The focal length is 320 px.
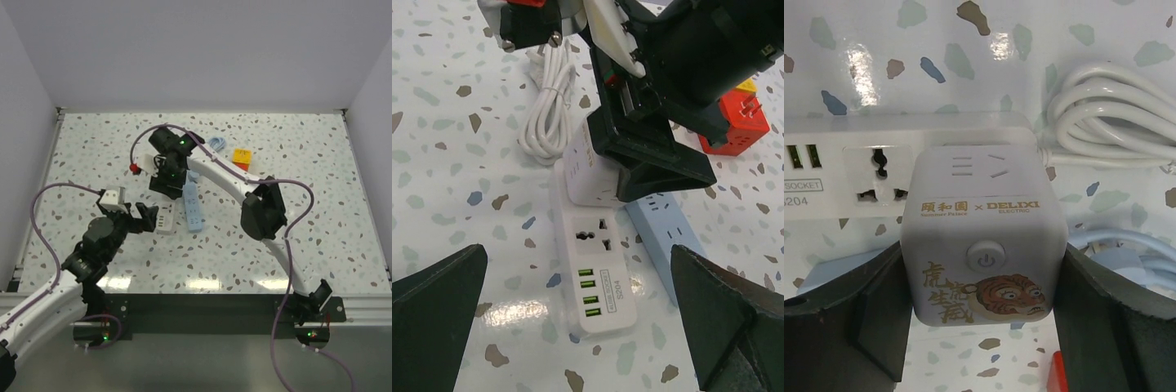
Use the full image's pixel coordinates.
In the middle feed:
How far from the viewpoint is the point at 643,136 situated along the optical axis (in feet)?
0.519

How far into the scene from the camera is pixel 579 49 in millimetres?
449

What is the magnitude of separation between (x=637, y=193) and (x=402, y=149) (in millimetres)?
220

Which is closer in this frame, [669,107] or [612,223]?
[669,107]

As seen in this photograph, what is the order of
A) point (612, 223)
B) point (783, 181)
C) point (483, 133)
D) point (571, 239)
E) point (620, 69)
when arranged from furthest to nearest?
point (783, 181) → point (483, 133) → point (612, 223) → point (571, 239) → point (620, 69)

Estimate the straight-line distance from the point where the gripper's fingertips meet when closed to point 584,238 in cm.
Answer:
12.3

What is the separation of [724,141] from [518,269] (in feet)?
0.623

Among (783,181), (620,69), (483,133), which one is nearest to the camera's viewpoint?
(620,69)

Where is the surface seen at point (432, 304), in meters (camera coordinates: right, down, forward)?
(-0.048, 0.033, 0.098)

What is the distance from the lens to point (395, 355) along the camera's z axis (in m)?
0.080

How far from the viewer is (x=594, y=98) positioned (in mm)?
409

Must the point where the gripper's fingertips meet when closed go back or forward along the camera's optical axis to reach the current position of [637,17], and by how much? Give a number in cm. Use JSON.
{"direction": "forward", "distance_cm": 2.1}

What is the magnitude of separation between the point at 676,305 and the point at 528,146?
8.30 inches

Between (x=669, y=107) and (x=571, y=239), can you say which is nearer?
(x=669, y=107)

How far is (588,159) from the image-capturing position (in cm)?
23.7

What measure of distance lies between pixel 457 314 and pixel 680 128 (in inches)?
15.08

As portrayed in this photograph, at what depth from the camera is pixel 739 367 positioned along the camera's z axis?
0.079 m

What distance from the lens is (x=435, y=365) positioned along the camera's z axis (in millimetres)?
100

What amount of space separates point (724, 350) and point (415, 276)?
0.319 ft

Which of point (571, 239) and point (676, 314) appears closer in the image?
point (571, 239)

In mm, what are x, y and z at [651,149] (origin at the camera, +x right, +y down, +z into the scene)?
(32, -23, 159)

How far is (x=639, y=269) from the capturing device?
30.5 centimetres

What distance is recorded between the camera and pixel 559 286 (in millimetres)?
276

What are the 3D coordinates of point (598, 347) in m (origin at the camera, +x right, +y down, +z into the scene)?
(0.009, 0.125, 0.259)

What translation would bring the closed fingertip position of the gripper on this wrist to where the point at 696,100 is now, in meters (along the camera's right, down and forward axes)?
(0.064, -0.078, 0.023)

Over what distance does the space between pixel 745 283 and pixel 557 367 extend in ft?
0.643

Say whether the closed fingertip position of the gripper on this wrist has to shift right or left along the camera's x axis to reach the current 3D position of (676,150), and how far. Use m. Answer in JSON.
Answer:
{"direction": "right", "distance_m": 0.054}
